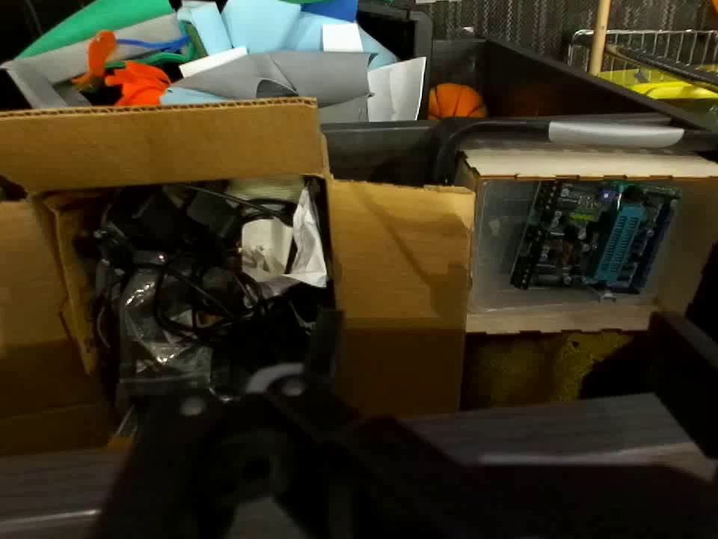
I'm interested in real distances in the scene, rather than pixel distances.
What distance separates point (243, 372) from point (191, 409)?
0.375m

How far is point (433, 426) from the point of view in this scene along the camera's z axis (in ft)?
0.580

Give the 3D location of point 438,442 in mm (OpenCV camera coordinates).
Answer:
(25, 54, 171)

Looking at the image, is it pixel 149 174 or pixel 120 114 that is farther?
pixel 149 174

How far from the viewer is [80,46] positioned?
624 millimetres

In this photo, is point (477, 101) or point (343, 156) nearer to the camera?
point (343, 156)

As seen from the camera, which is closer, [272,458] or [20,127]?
[272,458]

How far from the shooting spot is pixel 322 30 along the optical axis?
66.5 centimetres

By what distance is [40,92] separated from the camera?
63.6 centimetres

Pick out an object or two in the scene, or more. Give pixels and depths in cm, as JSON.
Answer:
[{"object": "open cardboard box", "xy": [395, 247], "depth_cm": 39.9}]

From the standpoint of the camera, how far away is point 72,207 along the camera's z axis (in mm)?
422

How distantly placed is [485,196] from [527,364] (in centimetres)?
16.3

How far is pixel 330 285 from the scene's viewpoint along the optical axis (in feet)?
1.462

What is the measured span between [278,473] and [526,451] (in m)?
0.084

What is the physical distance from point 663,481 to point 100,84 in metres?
0.697

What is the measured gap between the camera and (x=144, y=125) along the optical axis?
30.0cm

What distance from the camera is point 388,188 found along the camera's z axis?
381 millimetres

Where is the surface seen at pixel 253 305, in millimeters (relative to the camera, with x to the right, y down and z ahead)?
(-79, 27, 421)
